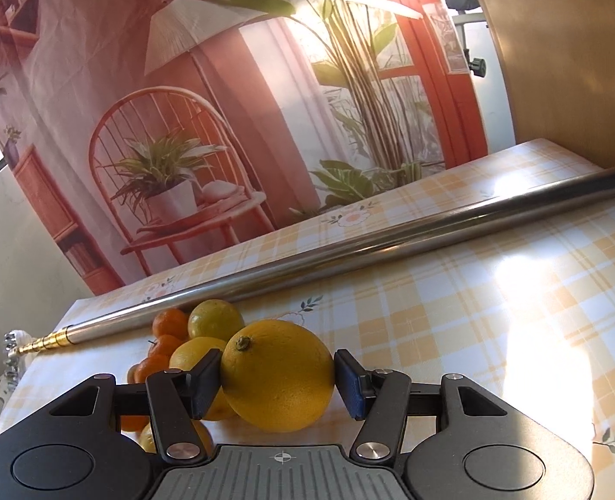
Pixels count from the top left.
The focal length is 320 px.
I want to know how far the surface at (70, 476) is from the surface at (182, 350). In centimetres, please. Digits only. 16.5
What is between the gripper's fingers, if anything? A round yellow-orange fruit
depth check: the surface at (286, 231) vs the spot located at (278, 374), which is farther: surface at (286, 231)
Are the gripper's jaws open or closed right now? The jaws are partly open, with a round fruit between them.
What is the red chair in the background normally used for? Sitting on
